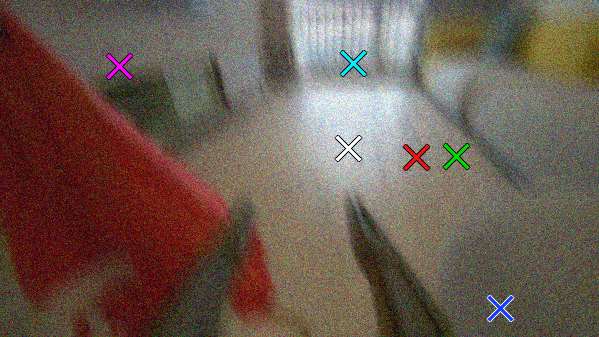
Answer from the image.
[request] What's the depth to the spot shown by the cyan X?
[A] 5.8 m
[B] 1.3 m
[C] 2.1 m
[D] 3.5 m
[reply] D
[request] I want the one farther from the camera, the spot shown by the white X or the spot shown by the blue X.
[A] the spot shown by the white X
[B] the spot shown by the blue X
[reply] A
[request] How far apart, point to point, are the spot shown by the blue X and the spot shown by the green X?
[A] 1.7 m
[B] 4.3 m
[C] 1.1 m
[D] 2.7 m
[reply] C
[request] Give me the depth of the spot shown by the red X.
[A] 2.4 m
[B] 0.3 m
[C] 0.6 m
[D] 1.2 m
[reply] D
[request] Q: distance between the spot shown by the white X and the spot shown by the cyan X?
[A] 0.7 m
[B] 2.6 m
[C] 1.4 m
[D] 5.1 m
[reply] B
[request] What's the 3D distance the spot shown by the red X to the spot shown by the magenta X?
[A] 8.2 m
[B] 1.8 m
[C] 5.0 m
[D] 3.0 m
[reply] B
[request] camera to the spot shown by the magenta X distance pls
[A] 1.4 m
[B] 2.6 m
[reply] A
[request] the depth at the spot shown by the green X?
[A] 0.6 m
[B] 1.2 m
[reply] B
